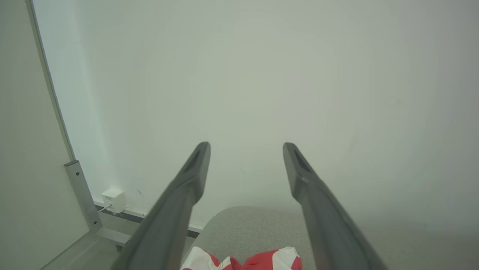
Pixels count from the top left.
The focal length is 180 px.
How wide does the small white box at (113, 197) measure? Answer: 9.8 cm.
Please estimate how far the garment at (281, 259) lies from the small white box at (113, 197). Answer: 80.0 cm.
